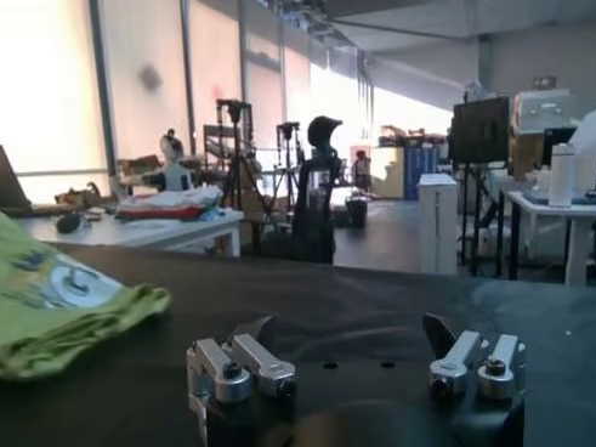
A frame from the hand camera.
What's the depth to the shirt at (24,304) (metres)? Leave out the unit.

0.43

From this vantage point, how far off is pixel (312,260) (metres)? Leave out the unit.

2.14

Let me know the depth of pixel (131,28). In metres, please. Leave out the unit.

4.29

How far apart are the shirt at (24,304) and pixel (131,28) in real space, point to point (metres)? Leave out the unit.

4.62

